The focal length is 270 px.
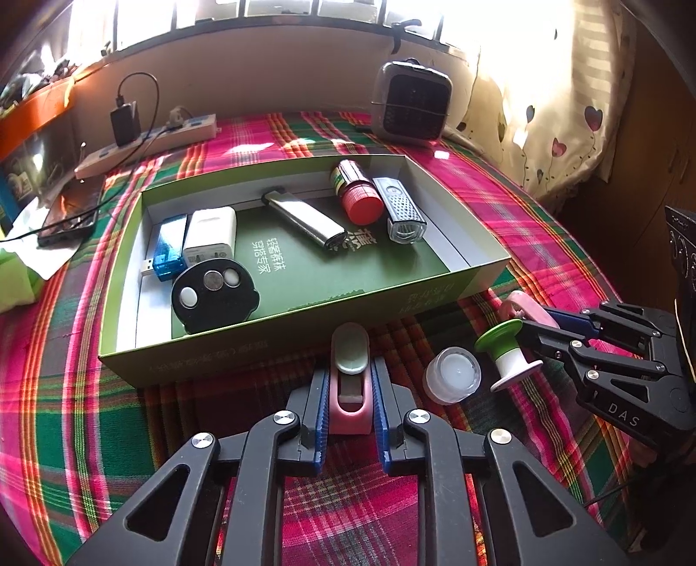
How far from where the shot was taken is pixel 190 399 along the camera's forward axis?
0.108m

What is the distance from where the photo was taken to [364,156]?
0.712ft

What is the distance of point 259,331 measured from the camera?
0.105 metres

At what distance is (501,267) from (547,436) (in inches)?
4.58

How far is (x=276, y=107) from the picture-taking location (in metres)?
0.424

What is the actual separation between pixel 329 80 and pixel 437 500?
1.972 feet

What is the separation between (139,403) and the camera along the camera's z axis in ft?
0.325

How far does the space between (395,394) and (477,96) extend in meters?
0.667

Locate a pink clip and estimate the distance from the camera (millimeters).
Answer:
(349, 370), 107 millimeters

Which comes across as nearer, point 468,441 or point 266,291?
point 468,441

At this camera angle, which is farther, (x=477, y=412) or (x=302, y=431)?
(x=477, y=412)

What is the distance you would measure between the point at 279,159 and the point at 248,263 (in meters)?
0.172

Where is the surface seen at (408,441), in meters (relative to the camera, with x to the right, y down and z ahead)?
(0.019, 0.044, 0.072)

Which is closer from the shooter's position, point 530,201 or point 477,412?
point 477,412

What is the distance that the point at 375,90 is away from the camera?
1.005ft

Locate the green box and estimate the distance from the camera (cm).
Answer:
(279, 344), 12.0 cm

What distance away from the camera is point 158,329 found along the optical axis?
12.4cm

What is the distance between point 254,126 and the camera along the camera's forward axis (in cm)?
35.2

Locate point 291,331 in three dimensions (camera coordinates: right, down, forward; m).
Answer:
(-0.024, 0.015, 0.115)
